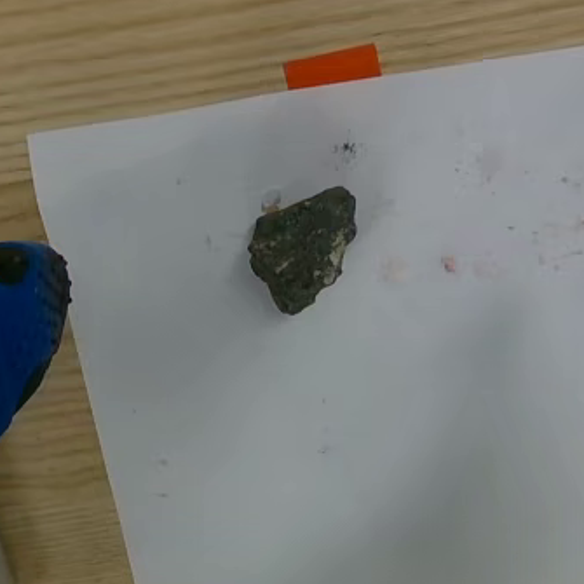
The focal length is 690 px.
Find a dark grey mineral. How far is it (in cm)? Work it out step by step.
Pixel: (300, 241)
Endpoints: (260, 278), (354, 215)
Size in the image = sqrt((354 - 260)^2 + (278 - 215)^2) = 113 px
True size ≈ 2.4 cm
Distance = focal length * true size / size in the image = 690 * 2.4 / 113 = 14.7 cm
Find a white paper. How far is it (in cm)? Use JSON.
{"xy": [412, 476], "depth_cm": 17.4}
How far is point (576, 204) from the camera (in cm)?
15.6
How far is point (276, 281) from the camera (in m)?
0.144
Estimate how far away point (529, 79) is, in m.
0.149
